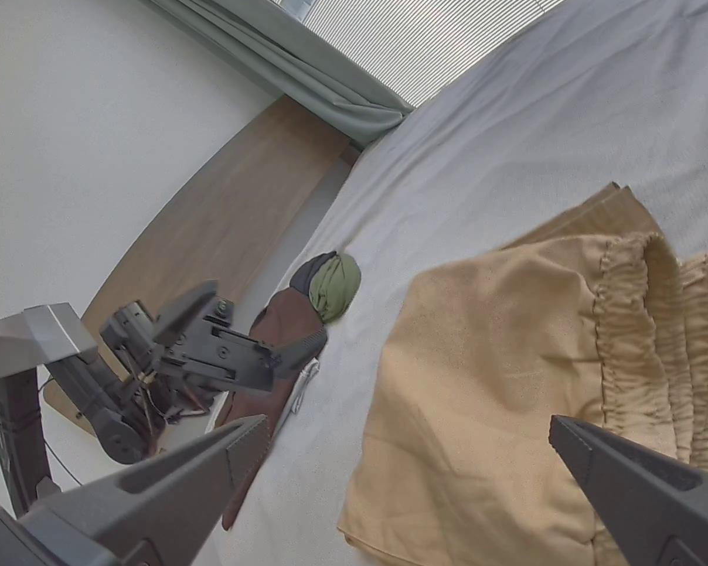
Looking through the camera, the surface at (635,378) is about 10.2 centimetres away.
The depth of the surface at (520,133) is 33.2 centimetres.
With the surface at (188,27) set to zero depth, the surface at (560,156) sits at -84.9 centimetres.
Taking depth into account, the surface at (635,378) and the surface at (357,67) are 133.3 centimetres apart.
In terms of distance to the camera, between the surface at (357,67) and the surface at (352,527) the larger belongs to the surface at (357,67).
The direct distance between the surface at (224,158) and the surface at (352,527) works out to 121.8 centimetres.
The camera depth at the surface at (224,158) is 108.8 centimetres.
